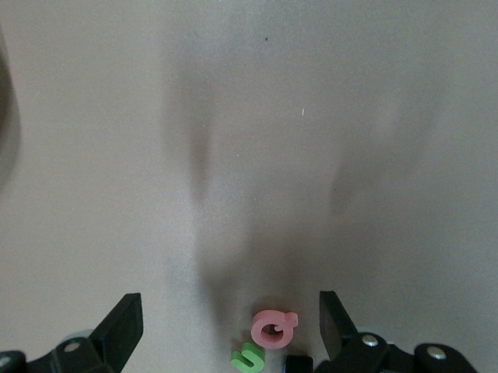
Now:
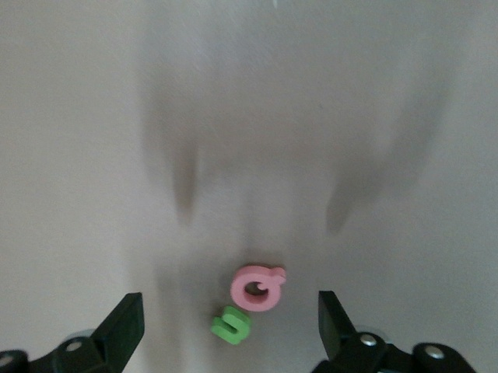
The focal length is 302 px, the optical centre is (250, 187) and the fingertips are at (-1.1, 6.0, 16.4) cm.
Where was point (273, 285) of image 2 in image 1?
[287, 327]
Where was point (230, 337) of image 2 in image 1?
[247, 369]
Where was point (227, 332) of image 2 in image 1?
[244, 366]
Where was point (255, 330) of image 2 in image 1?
[269, 365]
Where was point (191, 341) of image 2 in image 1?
[212, 371]
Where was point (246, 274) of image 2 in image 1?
[265, 318]
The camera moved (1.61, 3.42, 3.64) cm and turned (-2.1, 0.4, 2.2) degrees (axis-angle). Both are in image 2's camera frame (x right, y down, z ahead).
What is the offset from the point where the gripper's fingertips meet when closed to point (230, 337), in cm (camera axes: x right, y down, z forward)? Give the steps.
In image 1: (247, 369)
Lens distortion: small
Corrected for the turn = (247, 369) rotated by (2.1, -0.4, -2.2) degrees = (252, 354)
Shift in x = 252 − 230 = 22 px
Pixels from centre = 252 − 250 = 2 px
Depth = (focal length × move right − pixels from centre × move ahead) / shift = (302 × 1.61 − 2 × 3.64) / 22 = (486.22 − 7.28) / 22 = 478.94 / 22 = 21.8 cm
Right of the camera = (x − centre x) × depth / focal length = (230 − 250) × 21.8 / 302 = -1.4 cm
Down from the camera = (y − centre y) × depth / focal length = (337 − 187) × 21.8 / 302 = 10.8 cm
Offset = (right, down, depth) − fingertips = (-1.4, 10.8, 21.8) − (-1.1, 6.0, 16.4) = (-0.3, 4.8, 5.4) cm
Between the fingers? no
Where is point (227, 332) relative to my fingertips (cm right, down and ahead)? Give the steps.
In image 1: (244, 366)
Lens distortion: small
Corrected for the turn = (244, 366) rotated by (2.1, -0.4, -2.2) degrees = (249, 352)
Shift in x = 249 − 227 = 22 px
Pixels from centre = 249 − 250 = -1 px
Depth = (focal length × move right − pixels from centre × move ahead) / shift = (302 × 1.61 − (-1) × 3.64) / 22 = (486.22 − (-3.64)) / 22 = 489.86 / 22 = 22.3 cm
Right of the camera = (x − centre x) × depth / focal length = (227 − 250) × 22.3 / 302 = -1.7 cm
Down from the camera = (y − centre y) × depth / focal length = (332 − 187) × 22.3 / 302 = 10.7 cm
Offset = (right, down, depth) − fingertips = (-1.7, 10.7, 22.3) − (-1.1, 6.0, 16.4) = (-0.6, 4.7, 5.9) cm
Between the fingers? no
